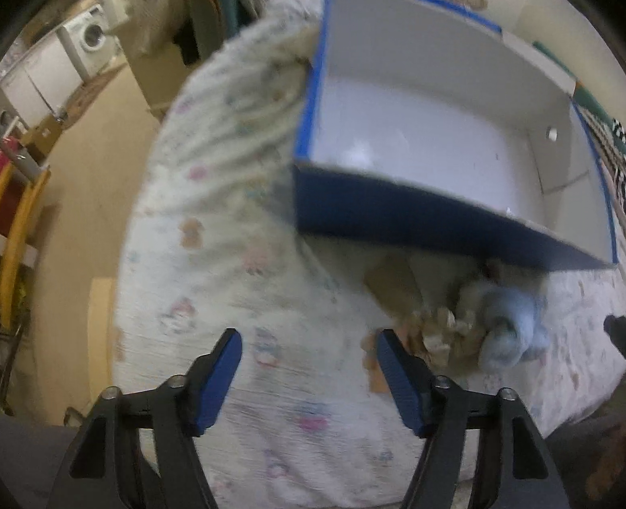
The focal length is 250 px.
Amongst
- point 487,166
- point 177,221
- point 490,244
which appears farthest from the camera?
point 487,166

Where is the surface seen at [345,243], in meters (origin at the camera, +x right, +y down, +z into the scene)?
(0.027, -0.009, 0.200)

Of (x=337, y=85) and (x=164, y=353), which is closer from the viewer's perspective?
(x=164, y=353)

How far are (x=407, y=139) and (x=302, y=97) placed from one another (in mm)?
132

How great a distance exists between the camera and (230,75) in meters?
0.241

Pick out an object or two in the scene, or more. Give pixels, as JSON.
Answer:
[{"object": "washing machine", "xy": [91, 37]}, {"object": "yellow rack", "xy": [15, 234]}]

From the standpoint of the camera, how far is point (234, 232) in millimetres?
194

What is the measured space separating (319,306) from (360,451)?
0.121m

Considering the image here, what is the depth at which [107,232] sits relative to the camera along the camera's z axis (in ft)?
2.291

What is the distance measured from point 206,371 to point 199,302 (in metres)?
0.109

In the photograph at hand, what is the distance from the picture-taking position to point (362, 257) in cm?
19.7

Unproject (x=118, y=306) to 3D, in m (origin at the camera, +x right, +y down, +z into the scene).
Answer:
(-0.162, 0.041, 0.157)

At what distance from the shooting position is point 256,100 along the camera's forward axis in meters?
0.248

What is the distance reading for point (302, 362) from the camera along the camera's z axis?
0.164 m

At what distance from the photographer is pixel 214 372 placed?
7.8 centimetres

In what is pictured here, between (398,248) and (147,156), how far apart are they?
1.052m

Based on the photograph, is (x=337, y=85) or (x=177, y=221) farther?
(x=337, y=85)

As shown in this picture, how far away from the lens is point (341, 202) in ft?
0.421
